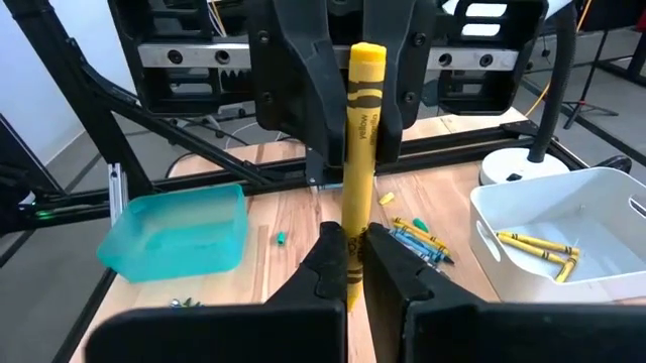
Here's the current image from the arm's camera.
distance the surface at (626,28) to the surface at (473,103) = 440 centimetres
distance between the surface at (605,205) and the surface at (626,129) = 223 centimetres
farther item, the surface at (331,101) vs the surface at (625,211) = The surface at (625,211)
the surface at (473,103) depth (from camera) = 17 centimetres
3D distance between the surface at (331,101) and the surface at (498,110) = 11 centimetres
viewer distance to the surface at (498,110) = 17 centimetres
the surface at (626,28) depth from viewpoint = 319 centimetres
